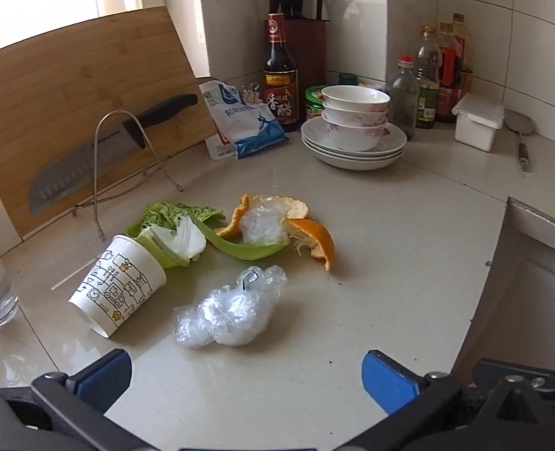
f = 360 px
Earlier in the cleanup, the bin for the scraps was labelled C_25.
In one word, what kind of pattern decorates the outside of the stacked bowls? Floral
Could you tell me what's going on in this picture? A robot gripper with blue pads faces a kitchen counter scattered with orange peel, green vegetable scraps, crumpled clear plastic and a tipped paper cup, with dishes and bottles further back.
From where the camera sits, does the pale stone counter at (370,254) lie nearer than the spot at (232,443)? no
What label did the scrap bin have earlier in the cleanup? The scrap bin was labelled C_25.
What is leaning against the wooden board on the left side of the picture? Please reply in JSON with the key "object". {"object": "knife"}
